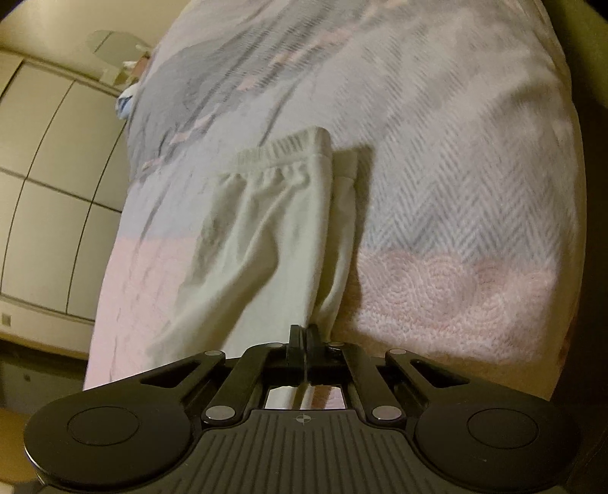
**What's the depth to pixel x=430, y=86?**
0.156 m

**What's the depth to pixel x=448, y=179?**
0.136 m

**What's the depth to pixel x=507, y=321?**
0.102 m

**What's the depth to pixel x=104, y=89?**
1.402 m

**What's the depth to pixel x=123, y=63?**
1.201 m

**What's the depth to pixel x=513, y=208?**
0.109 m

